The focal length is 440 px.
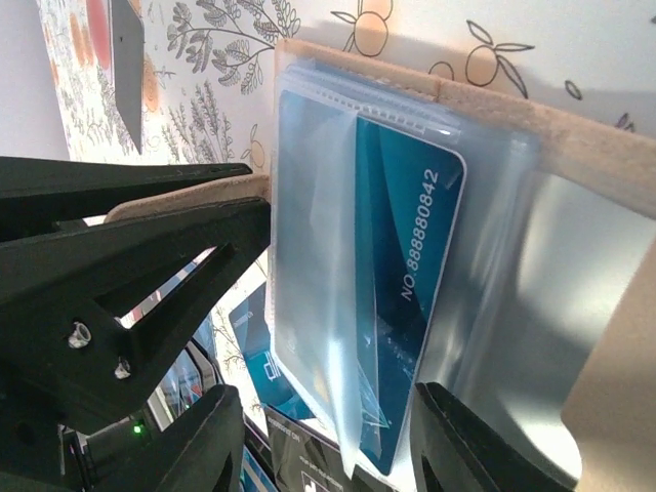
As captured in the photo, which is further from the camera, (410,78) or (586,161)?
(410,78)

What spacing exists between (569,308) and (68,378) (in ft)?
0.38

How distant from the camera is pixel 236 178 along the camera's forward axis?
14.0cm

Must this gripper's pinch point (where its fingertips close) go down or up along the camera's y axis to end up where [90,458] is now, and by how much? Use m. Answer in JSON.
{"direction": "down", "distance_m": 0.186}

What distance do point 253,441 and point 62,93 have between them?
18.62 inches

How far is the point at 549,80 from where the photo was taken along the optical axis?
6.8cm

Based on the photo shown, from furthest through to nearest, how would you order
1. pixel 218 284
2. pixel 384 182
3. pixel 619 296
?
pixel 218 284 → pixel 384 182 → pixel 619 296

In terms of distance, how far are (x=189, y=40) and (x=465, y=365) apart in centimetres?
16.3

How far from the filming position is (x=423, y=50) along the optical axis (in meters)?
0.09

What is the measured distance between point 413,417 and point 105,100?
1.088ft

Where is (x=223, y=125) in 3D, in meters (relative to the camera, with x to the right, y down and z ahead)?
(-0.040, -0.046, 0.168)

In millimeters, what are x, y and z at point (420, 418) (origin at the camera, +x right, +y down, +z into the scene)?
(19, 35, 89)

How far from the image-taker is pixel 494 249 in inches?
2.79

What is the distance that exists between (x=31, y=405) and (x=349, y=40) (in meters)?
0.12

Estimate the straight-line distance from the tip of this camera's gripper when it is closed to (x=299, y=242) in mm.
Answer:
41

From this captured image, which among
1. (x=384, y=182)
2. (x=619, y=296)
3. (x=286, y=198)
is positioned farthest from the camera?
(x=286, y=198)

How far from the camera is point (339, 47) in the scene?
10.5cm

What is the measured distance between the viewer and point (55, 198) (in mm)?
124

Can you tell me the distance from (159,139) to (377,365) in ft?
0.62

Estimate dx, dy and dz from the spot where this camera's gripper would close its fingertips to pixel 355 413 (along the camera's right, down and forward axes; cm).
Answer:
(0.6, 0.8, 1.7)

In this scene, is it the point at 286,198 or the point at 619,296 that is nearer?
the point at 619,296

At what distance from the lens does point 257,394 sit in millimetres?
206

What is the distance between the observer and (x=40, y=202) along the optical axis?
0.12 m

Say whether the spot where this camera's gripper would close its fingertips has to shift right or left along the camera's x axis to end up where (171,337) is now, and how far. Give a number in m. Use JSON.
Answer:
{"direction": "left", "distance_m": 0.049}

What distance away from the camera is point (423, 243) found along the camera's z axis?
3.15 inches

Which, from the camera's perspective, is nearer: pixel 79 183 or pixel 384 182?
pixel 384 182

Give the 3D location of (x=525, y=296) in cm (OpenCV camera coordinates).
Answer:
(3.2, 0.8, 7.0)
